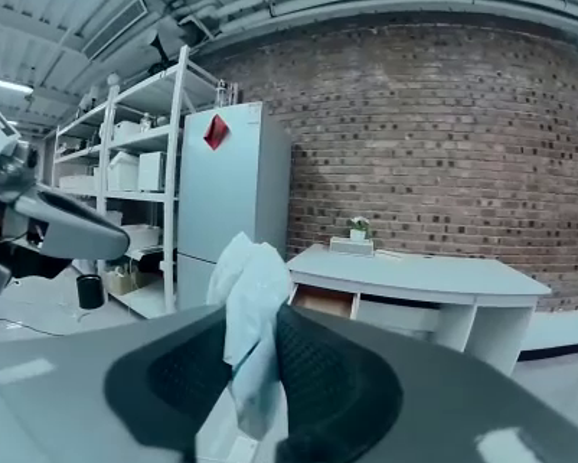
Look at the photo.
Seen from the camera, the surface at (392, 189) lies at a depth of 133.4 cm.
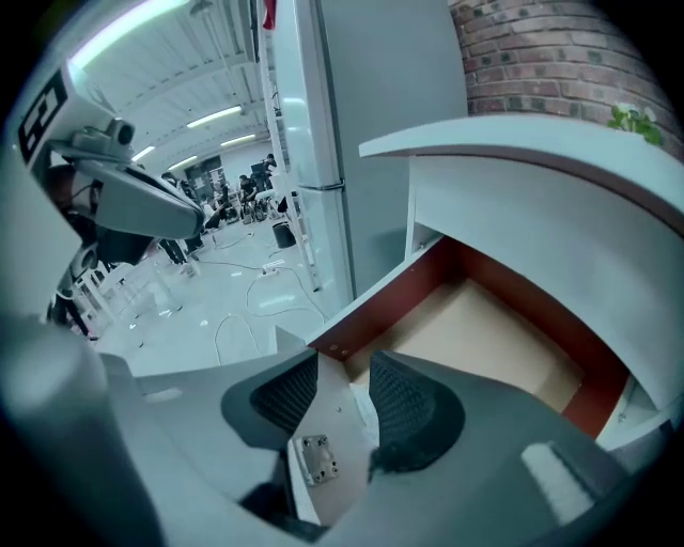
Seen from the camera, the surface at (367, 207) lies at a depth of 37.5 cm.
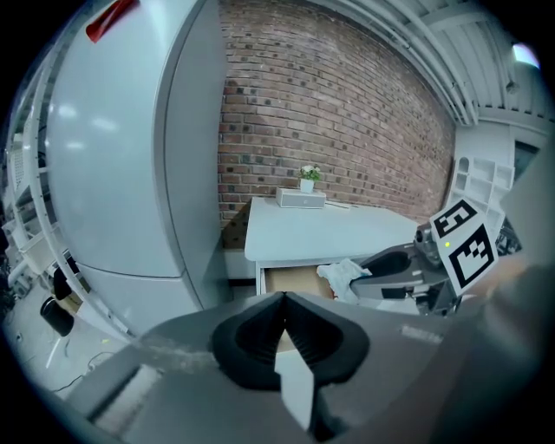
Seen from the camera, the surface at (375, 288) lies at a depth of 13.8 cm.
